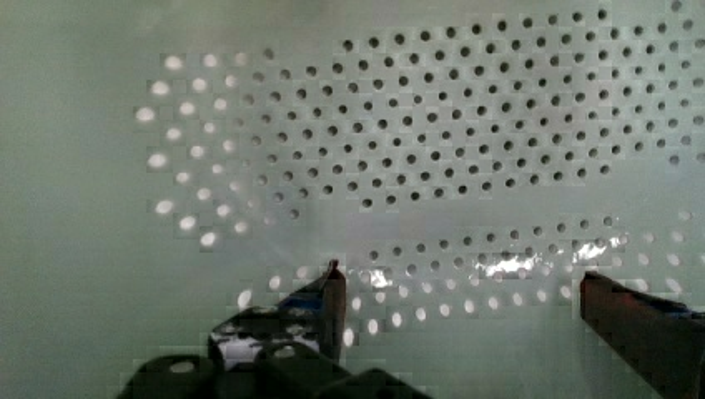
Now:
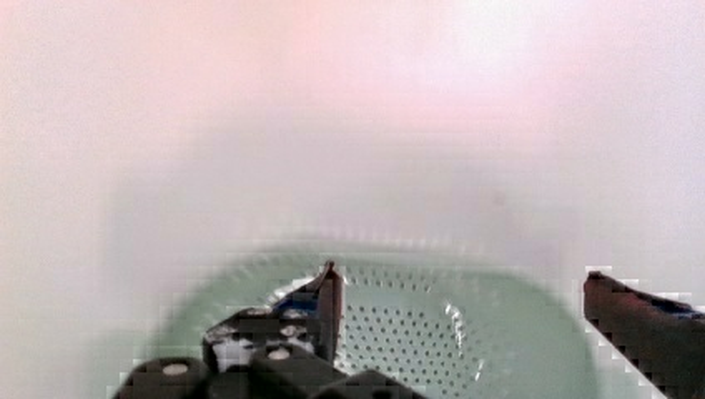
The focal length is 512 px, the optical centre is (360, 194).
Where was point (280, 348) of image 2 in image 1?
on the gripper
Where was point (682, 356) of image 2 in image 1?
on the gripper
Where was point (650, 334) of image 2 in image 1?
on the gripper
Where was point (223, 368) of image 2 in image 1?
on the gripper
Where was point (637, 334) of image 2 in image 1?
on the gripper
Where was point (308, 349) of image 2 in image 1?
on the gripper
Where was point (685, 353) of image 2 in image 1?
on the gripper
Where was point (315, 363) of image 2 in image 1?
on the gripper
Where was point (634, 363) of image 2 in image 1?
on the gripper
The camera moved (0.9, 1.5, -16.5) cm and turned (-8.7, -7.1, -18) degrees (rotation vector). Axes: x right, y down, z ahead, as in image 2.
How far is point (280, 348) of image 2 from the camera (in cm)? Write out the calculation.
In image 1: it moves with the camera, so can't triangulate
Depth ~ 10.4 cm
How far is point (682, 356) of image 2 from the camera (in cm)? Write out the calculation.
In image 1: it moves with the camera, so can't triangulate
Depth ~ 12.1 cm
